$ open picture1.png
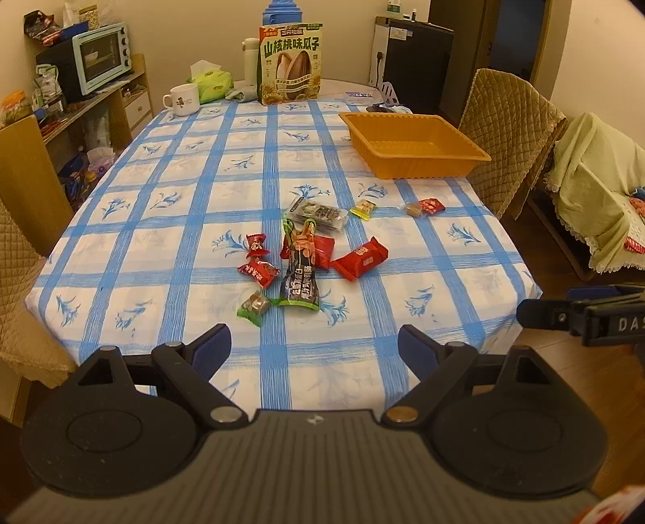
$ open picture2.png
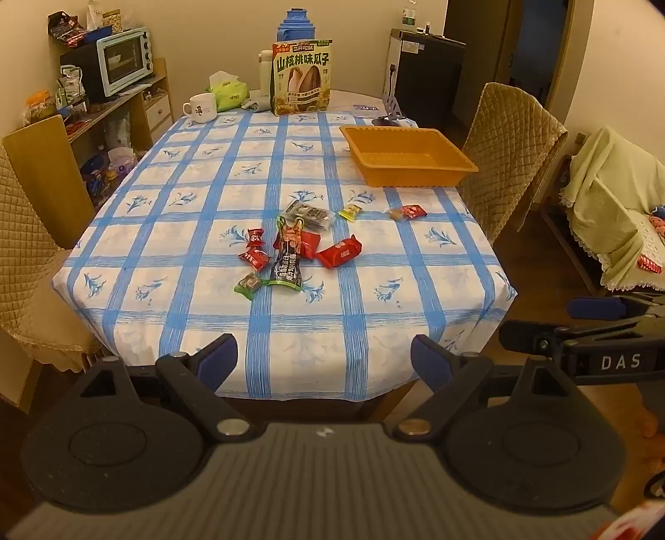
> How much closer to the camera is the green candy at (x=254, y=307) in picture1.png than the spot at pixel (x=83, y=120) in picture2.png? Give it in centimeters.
54.2 cm.
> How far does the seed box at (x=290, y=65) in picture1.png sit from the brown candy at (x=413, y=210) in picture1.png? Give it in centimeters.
60.0 cm.
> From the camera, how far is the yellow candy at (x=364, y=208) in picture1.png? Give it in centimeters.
46.2 cm.
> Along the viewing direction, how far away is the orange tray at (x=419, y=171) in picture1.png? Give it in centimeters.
54.0 cm.
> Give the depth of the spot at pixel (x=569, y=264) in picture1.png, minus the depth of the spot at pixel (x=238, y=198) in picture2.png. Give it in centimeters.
90.0 cm.
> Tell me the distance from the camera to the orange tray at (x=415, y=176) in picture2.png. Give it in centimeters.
62.1 cm.
